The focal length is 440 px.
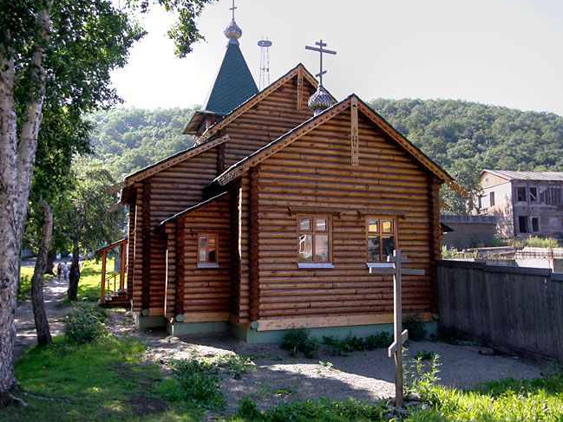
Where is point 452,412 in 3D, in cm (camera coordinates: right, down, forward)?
(264, 313, 713)

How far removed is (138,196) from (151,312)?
14.1ft

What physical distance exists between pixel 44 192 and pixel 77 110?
8.60 feet

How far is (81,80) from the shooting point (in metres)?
11.0

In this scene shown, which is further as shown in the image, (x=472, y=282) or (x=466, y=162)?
(x=466, y=162)

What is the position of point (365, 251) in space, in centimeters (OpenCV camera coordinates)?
(272, 131, 1459)

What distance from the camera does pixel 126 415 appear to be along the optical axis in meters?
7.37

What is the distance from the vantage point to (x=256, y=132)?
1751 centimetres

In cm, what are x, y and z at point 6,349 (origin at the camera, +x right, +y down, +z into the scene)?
(-487, 246, 764)

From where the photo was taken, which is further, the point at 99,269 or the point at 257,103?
the point at 99,269

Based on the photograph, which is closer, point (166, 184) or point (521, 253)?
point (166, 184)

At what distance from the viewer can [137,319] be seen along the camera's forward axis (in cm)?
1601

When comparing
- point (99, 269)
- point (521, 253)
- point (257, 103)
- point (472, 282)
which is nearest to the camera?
point (472, 282)

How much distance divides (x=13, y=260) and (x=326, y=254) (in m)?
9.00

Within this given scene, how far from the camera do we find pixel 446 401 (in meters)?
7.54

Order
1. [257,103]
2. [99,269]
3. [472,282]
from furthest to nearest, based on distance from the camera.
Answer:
[99,269]
[257,103]
[472,282]

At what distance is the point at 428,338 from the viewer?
1465cm

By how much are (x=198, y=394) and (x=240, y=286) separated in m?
4.86

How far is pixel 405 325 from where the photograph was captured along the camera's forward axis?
1450 centimetres

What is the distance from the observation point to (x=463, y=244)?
47.6 meters

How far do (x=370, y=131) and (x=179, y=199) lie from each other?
734 cm

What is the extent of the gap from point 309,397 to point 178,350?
5.31 m

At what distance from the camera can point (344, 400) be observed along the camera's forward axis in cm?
806
